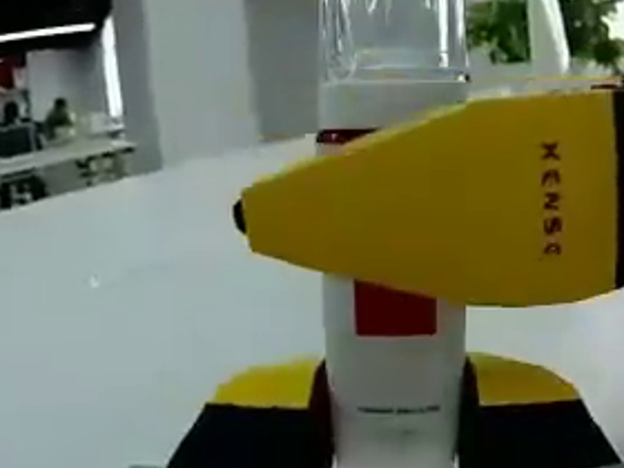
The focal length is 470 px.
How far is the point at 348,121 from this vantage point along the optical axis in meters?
0.078

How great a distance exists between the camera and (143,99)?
8.392 feet

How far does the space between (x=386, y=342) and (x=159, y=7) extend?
9.031 ft

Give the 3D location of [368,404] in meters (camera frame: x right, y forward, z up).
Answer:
(0.011, 0.095, -0.036)

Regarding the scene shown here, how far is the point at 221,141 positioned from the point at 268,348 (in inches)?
103.30

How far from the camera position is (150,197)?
0.733 m

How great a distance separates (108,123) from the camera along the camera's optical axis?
4337mm

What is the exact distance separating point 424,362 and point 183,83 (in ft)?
8.903

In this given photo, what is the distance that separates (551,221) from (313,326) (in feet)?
0.738

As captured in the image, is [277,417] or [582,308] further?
[582,308]

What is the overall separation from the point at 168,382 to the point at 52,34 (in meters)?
5.464

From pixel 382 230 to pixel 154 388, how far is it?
0.668ft

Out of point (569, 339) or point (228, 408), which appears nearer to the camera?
point (228, 408)

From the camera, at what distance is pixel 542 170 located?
5.7 cm

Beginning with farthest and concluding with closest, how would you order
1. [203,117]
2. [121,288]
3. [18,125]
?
[18,125]
[203,117]
[121,288]

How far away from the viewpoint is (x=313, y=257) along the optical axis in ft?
0.240

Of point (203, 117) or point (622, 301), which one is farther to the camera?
point (203, 117)

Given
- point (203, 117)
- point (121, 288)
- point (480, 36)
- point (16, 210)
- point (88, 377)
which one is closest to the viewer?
point (88, 377)

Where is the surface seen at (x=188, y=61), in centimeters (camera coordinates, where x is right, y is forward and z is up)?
(-73.7, 253.3, 95.8)

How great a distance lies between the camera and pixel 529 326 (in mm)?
225

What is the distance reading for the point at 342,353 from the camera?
9.3 cm

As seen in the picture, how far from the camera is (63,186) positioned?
13.153 ft

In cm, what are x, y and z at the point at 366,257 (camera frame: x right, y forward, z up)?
(0.8, 7.0, -0.4)
